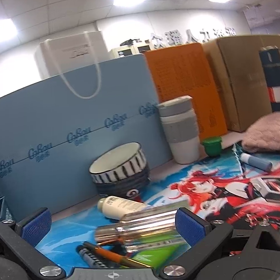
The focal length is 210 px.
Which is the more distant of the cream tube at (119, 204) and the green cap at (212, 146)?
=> the green cap
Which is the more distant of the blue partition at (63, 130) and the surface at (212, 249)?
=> the blue partition at (63, 130)
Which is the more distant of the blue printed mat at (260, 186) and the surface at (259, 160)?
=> the surface at (259, 160)
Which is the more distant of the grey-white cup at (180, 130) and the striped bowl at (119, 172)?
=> the grey-white cup
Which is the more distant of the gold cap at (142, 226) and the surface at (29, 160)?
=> the surface at (29, 160)
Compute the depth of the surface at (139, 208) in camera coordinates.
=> 30.1 centimetres
